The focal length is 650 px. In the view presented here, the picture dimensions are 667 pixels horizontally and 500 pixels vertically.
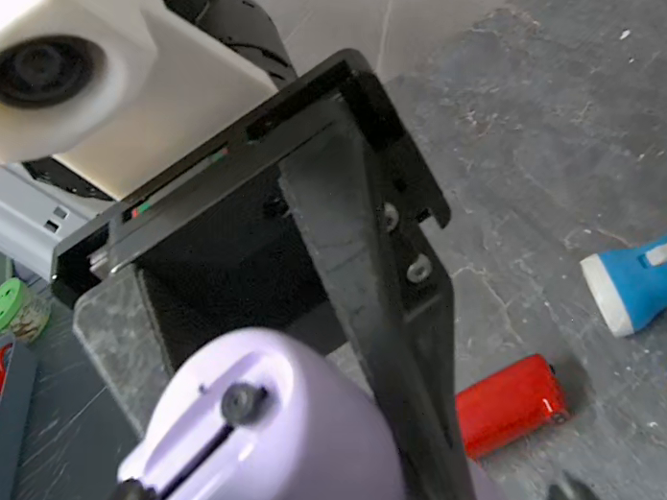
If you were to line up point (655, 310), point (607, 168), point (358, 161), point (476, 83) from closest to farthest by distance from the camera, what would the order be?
point (358, 161), point (655, 310), point (607, 168), point (476, 83)

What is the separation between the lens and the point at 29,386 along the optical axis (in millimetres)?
740

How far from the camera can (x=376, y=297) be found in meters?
0.133

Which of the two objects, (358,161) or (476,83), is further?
(476,83)

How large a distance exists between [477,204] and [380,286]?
1.372 ft

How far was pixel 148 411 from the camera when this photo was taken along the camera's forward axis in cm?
14.4

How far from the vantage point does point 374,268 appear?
0.135 metres

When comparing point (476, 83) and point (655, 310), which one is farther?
point (476, 83)

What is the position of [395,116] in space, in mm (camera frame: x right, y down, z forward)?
(17, -34, 168)

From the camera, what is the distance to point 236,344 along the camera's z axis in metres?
0.113

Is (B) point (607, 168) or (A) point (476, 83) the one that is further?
(A) point (476, 83)

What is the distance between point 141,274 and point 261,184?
3.4 centimetres

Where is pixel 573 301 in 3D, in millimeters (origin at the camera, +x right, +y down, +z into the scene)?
(163, 30, 441)

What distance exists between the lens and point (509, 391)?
401 millimetres

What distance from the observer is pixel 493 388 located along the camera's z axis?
40.8 cm

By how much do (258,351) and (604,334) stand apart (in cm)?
36.1

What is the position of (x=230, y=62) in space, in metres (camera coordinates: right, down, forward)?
(-0.025, -0.043, 0.154)

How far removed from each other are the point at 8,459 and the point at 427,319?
2.055 ft

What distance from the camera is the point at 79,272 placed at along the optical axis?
18.1 centimetres

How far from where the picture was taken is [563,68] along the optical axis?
55.7cm

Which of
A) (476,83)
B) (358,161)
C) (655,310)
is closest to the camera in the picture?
(358,161)

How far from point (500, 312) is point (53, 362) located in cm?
51.6

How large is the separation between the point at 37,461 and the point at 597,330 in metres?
0.536
